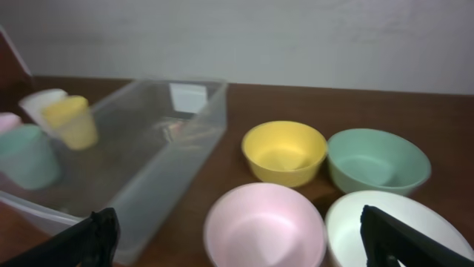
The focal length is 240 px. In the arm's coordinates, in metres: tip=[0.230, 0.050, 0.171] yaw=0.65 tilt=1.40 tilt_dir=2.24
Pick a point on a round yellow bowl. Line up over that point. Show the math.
Round yellow bowl: pixel (284, 144)
Where the gripper would land: below the image
Offset right in the image ~ 0.068 m
Offset up in the image ~ 0.269 m
Image right, in the arm's axes = (cos(yaw), sin(yaw)) = (cos(0.65), sin(0.65)) = (0.796, 0.605)
Image up, in the arm's axes = (-sin(yaw), cos(yaw)) = (-0.605, 0.796)
Move = offset right * image right + offset up * image up = 0.068 * (0.796, 0.605) + 0.269 * (-0.605, 0.796) = (-0.109, 0.255) m
New position = tip + move = (0.230, 0.050) + (-0.109, 0.255) = (0.121, 0.305) m
Distance to move = sqrt((-0.109)**2 + 0.255**2) = 0.277 m
Lined up to begin with (within 0.02 m)? 0.277 >= 0.02, so no
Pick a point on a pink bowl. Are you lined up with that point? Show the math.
Pink bowl: pixel (265, 230)
Where the gripper would land: below the image
Offset right in the image ~ 0.022 m
Offset up in the image ~ 0.114 m
Image right, in the arm's axes = (cos(yaw), sin(yaw)) = (cos(0.65), sin(0.65)) = (0.796, 0.605)
Image up, in the arm's axes = (-sin(yaw), cos(yaw)) = (-0.605, 0.796)
Move = offset right * image right + offset up * image up = 0.022 * (0.796, 0.605) + 0.114 * (-0.605, 0.796) = (-0.051, 0.104) m
New position = tip + move = (0.230, 0.050) + (-0.051, 0.104) = (0.179, 0.154) m
Distance to move = sqrt((-0.051)**2 + 0.104**2) = 0.116 m
Lined up (within 0.02 m)? 0.116 >= 0.02, so no
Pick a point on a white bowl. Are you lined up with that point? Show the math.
White bowl: pixel (397, 205)
Where the gripper would land: below the image
Offset right in the image ~ 0.166 m
Offset up in the image ~ 0.114 m
Image right, in the arm's axes = (cos(yaw), sin(yaw)) = (cos(0.65), sin(0.65)) = (0.796, 0.605)
Image up, in the arm's axes = (-sin(yaw), cos(yaw)) = (-0.605, 0.796)
Move = offset right * image right + offset up * image up = 0.166 * (0.796, 0.605) + 0.114 * (-0.605, 0.796) = (0.063, 0.191) m
New position = tip + move = (0.230, 0.050) + (0.063, 0.191) = (0.293, 0.241) m
Distance to move = sqrt(0.063**2 + 0.191**2) = 0.201 m
Lined up (within 0.02 m)? 0.201 >= 0.02, so no
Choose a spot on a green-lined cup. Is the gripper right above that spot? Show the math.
Green-lined cup: pixel (378, 162)
Where the gripper would land: below the image
Offset right in the image ~ 0.203 m
Offset up in the image ~ 0.220 m
Image right, in the arm's axes = (cos(yaw), sin(yaw)) = (cos(0.65), sin(0.65)) = (0.796, 0.605)
Image up, in the arm's axes = (-sin(yaw), cos(yaw)) = (-0.605, 0.796)
Move = offset right * image right + offset up * image up = 0.203 * (0.796, 0.605) + 0.220 * (-0.605, 0.796) = (0.028, 0.298) m
New position = tip + move = (0.230, 0.050) + (0.028, 0.298) = (0.258, 0.348) m
Distance to move = sqrt(0.028**2 + 0.298**2) = 0.299 m
Lined up (within 0.02 m)? 0.299 >= 0.02, so no
